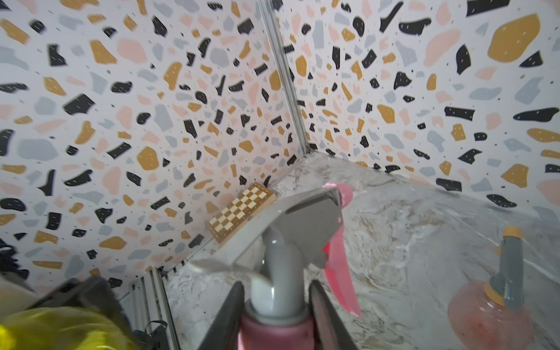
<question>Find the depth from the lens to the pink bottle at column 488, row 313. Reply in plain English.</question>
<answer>Somewhere near 29 centimetres.</answer>
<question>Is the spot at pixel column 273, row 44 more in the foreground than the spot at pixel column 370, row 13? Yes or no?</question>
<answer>no</answer>
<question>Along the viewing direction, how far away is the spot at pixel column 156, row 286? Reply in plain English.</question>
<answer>About 62 centimetres.</answer>
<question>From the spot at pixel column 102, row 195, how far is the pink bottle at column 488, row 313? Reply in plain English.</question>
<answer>roughly 83 centimetres</answer>
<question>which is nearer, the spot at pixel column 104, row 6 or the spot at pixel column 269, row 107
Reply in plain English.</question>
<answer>It looks like the spot at pixel column 104, row 6 is nearer.</answer>
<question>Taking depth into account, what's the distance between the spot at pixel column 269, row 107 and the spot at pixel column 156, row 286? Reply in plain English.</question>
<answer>Somewhere around 68 centimetres.</answer>
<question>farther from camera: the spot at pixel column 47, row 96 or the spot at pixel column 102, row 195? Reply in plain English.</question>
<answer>The spot at pixel column 102, row 195 is further.</answer>
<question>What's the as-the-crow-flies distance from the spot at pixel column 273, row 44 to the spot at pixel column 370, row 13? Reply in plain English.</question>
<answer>Best guess: 34 centimetres.</answer>
